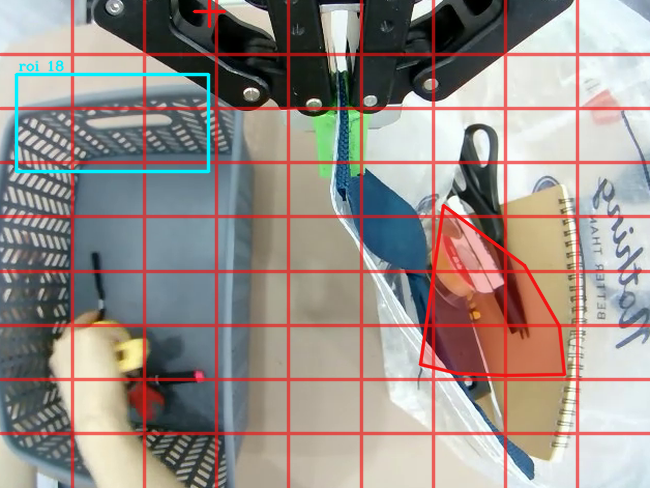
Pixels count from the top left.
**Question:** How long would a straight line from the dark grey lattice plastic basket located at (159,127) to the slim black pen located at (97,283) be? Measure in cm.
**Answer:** 18.0 centimetres

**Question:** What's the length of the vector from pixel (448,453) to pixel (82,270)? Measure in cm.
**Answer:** 45.7 centimetres

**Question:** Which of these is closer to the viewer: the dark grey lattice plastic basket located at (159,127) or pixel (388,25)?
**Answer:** pixel (388,25)

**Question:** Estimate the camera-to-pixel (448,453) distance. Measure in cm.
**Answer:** 36.2 centimetres

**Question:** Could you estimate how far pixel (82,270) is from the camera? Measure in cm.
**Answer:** 35.6 centimetres

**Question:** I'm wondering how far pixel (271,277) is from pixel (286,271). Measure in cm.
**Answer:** 1.5 centimetres

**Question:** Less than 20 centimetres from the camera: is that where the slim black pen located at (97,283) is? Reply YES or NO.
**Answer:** NO

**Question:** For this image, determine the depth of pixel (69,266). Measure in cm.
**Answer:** 35.6 centimetres

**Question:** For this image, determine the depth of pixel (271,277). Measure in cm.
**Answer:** 36.3 centimetres

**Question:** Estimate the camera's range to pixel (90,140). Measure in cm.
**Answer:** 33.5 centimetres

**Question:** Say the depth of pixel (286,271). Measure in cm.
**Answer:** 36.4 centimetres

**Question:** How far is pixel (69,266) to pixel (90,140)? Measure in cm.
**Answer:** 14.3 centimetres

